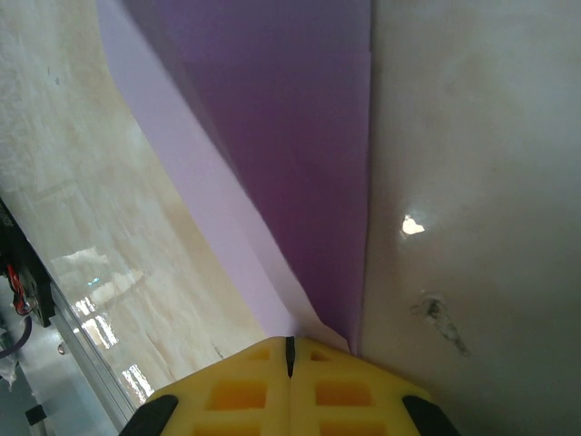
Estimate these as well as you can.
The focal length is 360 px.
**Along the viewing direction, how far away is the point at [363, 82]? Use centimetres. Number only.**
6.1

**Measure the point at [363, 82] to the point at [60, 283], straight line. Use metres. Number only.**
0.290

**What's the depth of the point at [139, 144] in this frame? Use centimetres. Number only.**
12.2

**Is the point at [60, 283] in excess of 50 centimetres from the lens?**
no

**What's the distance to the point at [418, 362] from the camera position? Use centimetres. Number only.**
7.0

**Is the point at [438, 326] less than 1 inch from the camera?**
no

